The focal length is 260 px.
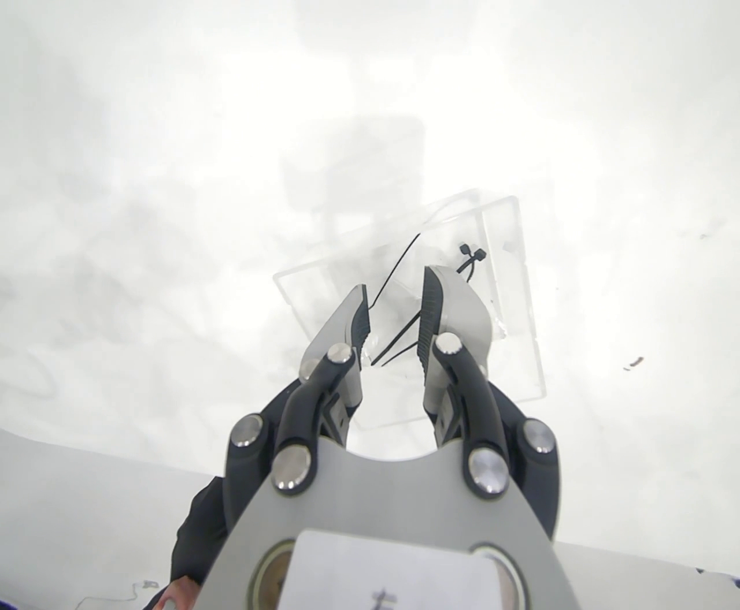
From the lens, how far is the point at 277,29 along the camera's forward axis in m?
0.10

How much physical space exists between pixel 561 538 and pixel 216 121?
41.7 cm

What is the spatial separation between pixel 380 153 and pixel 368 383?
0.14 m

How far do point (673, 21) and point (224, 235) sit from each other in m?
0.22

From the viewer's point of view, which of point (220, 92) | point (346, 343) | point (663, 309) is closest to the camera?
point (346, 343)

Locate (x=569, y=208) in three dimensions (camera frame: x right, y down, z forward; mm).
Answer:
(85, -37, 124)

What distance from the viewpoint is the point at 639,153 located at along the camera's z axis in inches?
4.44

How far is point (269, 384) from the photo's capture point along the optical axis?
0.19m

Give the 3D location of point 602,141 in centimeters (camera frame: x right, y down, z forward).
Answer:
(9.1, -6.3, 11.2)

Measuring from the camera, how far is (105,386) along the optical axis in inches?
7.77

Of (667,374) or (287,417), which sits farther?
(667,374)

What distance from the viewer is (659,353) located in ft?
0.50

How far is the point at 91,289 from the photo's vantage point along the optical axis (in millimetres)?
161

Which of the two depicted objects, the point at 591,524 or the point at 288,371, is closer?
the point at 288,371

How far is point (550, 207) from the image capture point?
124 millimetres

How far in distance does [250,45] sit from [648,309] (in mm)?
232

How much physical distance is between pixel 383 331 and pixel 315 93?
4.93 inches

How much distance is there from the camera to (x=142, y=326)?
17.1 centimetres

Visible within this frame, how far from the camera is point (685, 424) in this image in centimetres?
17.5

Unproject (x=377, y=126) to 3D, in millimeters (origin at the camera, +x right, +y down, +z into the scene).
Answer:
(-7, -71, 115)

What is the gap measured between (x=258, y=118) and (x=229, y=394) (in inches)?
7.38

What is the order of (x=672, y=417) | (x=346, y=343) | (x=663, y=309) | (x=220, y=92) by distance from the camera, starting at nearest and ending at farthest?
1. (x=346, y=343)
2. (x=220, y=92)
3. (x=663, y=309)
4. (x=672, y=417)
